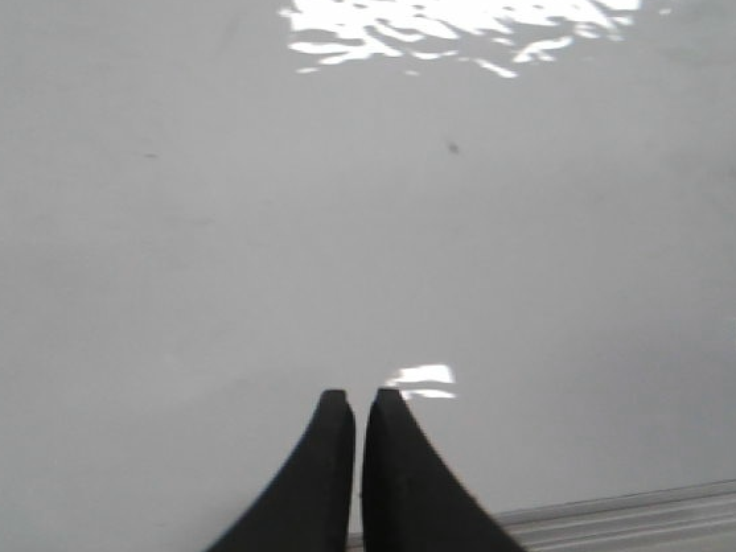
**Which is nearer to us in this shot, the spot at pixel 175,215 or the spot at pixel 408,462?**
The spot at pixel 408,462.

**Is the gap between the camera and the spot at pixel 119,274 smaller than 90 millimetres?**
No.

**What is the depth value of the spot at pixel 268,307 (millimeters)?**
About 191 millimetres.

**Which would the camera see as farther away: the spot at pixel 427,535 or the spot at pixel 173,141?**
The spot at pixel 173,141.

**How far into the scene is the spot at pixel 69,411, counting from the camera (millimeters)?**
About 181 millimetres.

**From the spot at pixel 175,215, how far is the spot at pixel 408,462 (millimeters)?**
About 128 millimetres.

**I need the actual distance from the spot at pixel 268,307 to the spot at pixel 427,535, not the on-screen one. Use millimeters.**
About 125 millimetres.

